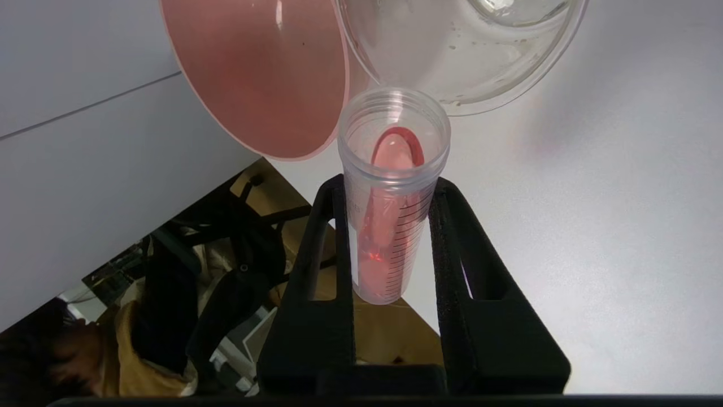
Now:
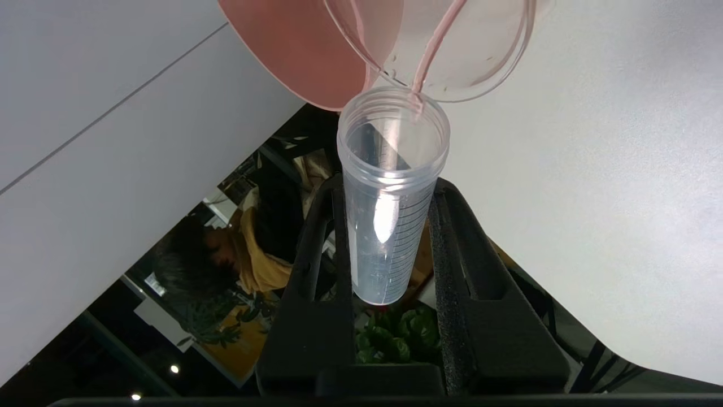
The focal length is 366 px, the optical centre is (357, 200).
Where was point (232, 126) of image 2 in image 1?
[135, 196]
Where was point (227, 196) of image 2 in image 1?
[95, 294]
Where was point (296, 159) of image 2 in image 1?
[196, 248]
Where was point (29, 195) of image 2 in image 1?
out of view
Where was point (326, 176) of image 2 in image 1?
[230, 267]
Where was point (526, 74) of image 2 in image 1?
[474, 144]
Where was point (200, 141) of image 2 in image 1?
[92, 207]
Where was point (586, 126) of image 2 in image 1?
[527, 193]
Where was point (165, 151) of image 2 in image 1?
[43, 212]
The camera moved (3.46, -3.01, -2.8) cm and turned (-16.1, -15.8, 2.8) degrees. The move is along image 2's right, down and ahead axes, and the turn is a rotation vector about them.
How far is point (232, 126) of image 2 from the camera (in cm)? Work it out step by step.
Match in image 1: (135, 196)
Lens distortion: small
With the camera's turn undone = (135, 196) rotated by (16.1, 15.8, -2.8) degrees = (249, 104)
Parallax in y = 104 − 126 = -22 px
Pixels from centre = 104 − 200 = -96 px
Depth = (focal length × move down − pixels from centre × move ahead) / parallax = (366 × (-3.01) − (-96) × (-2.8)) / (-22) = (-1101.66 − 268.8) / (-22) = -1370.46 / (-22) = 62.3 cm
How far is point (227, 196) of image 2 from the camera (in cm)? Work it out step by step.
Match in image 1: (95, 294)
Lens distortion: small
With the camera's turn undone = (95, 294) rotated by (16.1, 15.8, -2.8) degrees = (233, 192)
Parallax in x = 233 − 227 = 6 px, too small to triangulate
Depth by eye ≈ 263.7 cm
